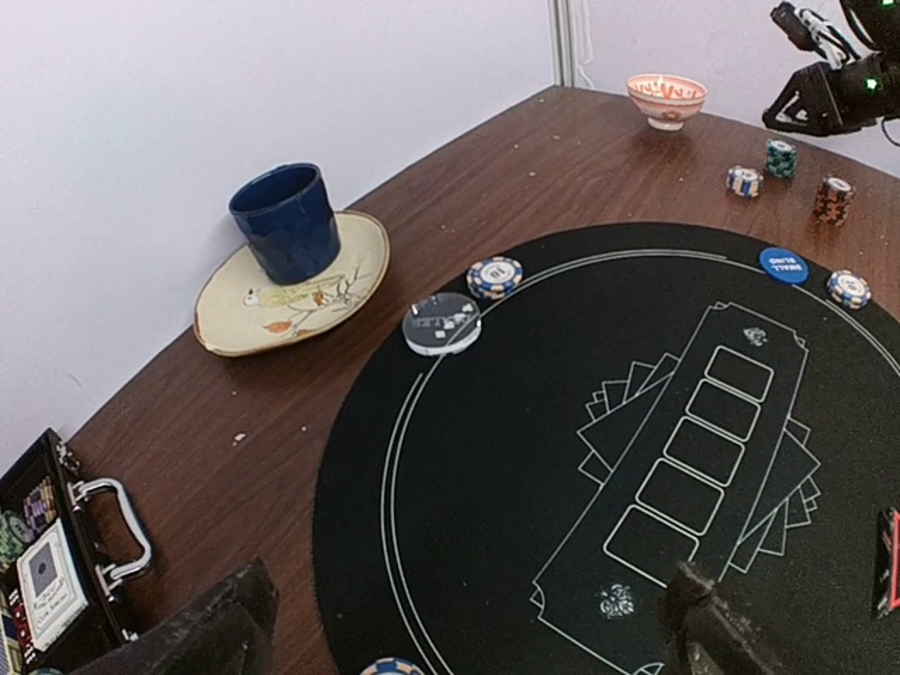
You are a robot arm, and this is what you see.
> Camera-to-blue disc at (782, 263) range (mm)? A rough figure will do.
350 mm
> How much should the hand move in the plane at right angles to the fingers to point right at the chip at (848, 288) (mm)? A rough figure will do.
right: 325 mm, up: 8 mm
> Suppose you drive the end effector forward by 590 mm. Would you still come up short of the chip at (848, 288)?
nope
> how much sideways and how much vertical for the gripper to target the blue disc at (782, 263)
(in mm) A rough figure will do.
right: 279 mm, up: 14 mm
